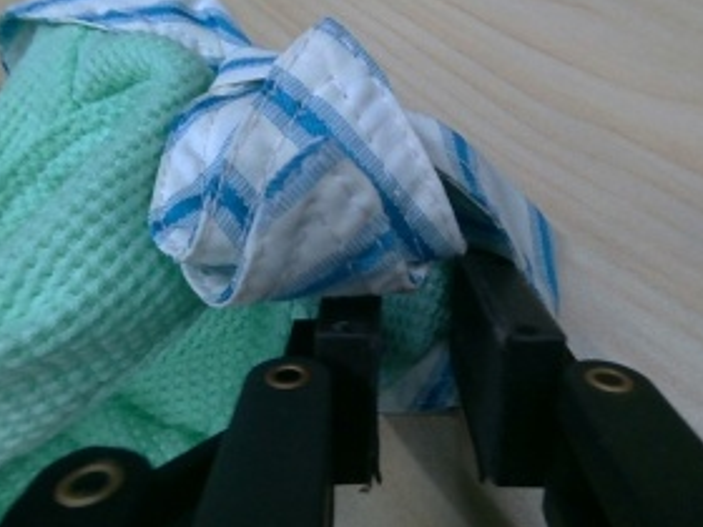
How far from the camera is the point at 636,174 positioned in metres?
0.126

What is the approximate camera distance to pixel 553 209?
0.409 feet

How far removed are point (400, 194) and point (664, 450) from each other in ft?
0.143

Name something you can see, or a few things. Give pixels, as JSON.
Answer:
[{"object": "blue-and-white striped cloth", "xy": [295, 189]}]

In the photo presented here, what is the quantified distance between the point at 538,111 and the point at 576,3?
4.2 centimetres

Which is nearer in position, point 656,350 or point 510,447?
point 510,447

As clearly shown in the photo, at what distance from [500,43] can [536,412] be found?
11.3cm

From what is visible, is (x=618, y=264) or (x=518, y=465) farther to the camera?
(x=618, y=264)

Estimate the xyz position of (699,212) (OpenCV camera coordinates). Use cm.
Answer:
(7.8, -1.2, 12.0)

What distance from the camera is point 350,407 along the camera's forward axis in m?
0.076

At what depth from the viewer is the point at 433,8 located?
158mm

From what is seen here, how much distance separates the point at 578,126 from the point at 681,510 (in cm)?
10.6

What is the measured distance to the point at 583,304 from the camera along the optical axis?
11.4 cm

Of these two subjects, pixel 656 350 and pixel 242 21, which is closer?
pixel 656 350

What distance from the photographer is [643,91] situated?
0.446ft

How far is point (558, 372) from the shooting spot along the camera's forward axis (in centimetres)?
7.0

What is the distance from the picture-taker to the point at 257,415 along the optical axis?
0.205 feet

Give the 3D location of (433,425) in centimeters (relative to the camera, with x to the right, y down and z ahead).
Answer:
(1.5, 3.0, 10.0)
